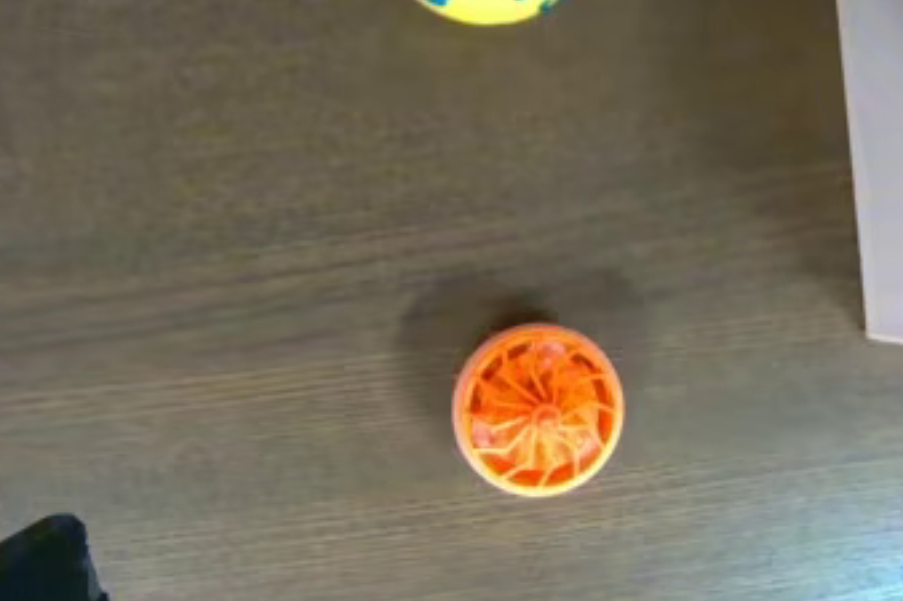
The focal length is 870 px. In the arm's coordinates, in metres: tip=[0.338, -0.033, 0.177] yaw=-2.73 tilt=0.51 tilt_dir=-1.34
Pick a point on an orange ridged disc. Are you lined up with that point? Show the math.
Orange ridged disc: pixel (535, 410)
Going straight down, the gripper lands at: (458, 391)
Offset right in the picture ~ 0.022 m
Offset up in the picture ~ -0.005 m
Picture right, in the arm's axes = (cos(yaw), sin(yaw)) = (cos(-2.73), sin(-2.73)) = (-0.916, -0.400)
Picture up, in the arm's axes = (-sin(yaw), cos(yaw)) = (0.400, -0.916)
Move = offset right * picture right + offset up * picture up = 0.022 * (-0.916, -0.400) + (-0.005) * (0.400, -0.916) = (-0.022, -0.004) m
Goal = tip + move = (0.338, -0.033) + (-0.022, -0.004) = (0.316, -0.037) m
Distance to move = sqrt((-0.022)**2 + (-0.004)**2) = 0.022 m
Lined up (within 0.02 m)? 0.022 >= 0.02, so no
